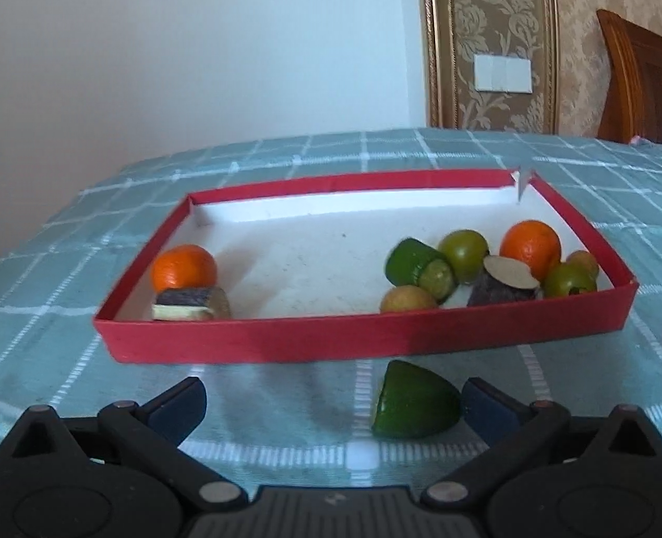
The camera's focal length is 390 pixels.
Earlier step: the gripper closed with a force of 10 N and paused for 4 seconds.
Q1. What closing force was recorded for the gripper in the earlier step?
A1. The recorded closing force was 10 N.

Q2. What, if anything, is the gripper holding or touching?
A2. The gripper is not grasping anything, although a dark green cut piece lies between its open jaws, beside the right one.

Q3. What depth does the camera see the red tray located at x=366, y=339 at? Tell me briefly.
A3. Estimated at 184 mm.

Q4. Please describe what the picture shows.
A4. The picture shows a robot gripper in front of a table covered with a checked cloth, on which a shallow red-sided box holds various fruits and cut vegetable pieces, with another green piece lying outside the box near the gripper.

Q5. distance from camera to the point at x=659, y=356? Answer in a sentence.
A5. That's 161 mm.

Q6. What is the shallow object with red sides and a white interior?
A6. It is a shallow open box or tray.

